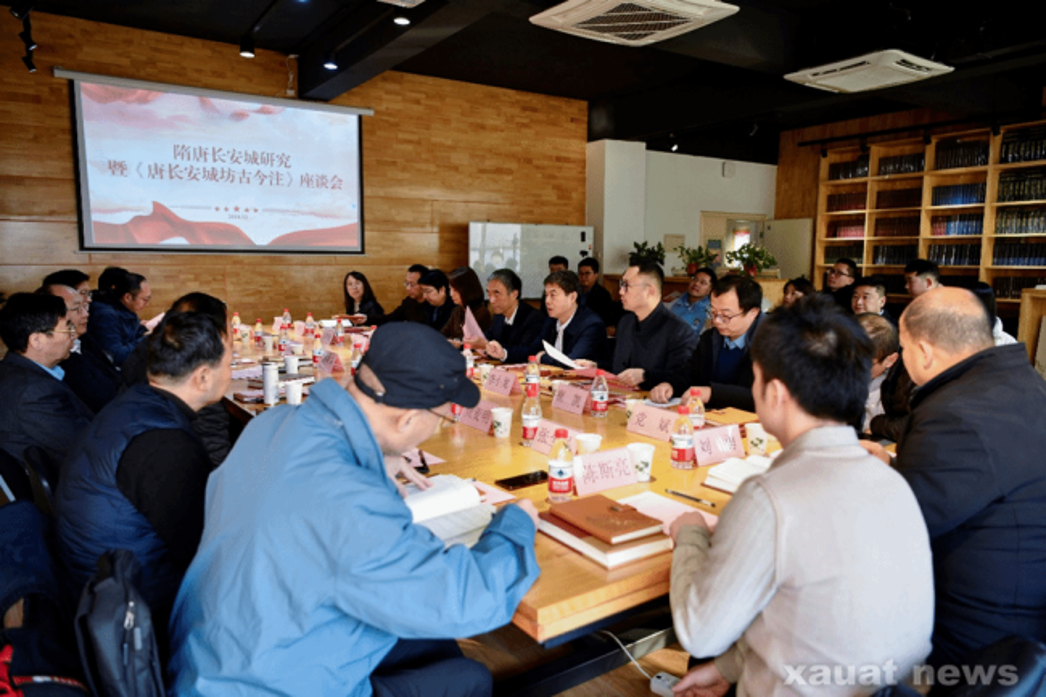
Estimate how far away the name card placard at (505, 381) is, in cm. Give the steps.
Edge pixels: (486, 378), (522, 390)
Physical size ≈ 19.0 cm
Apparent size = √((522 - 486)² + (390 - 378)²) = 38 px
Focal length ≈ 660 px
Depth = focal length · physical size / apparent size = 660 · 19.0 / 38 = 330.0 cm
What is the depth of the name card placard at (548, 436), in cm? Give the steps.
Edge pixels: (536, 434), (576, 445)
Physical size ≈ 15.0 cm
Apparent size = √((576 - 536)² + (445 - 434)²) = 41 px
Depth = focal length · physical size / apparent size = 660 · 15.0 / 41 = 241.5 cm
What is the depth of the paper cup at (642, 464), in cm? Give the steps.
Edge pixels: (640, 442), (640, 482)
Physical size ≈ 12.1 cm
Apparent size = 482 - 442 = 40 px
Depth = focal length · physical size / apparent size = 660 · 12.1 / 40 = 199.7 cm
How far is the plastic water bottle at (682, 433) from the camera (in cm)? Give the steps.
Edge pixels: (683, 404), (683, 469)
Physical size ≈ 20.7 cm
Apparent size = 469 - 404 = 65 px
Depth = focal length · physical size / apparent size = 660 · 20.7 / 65 = 210.2 cm
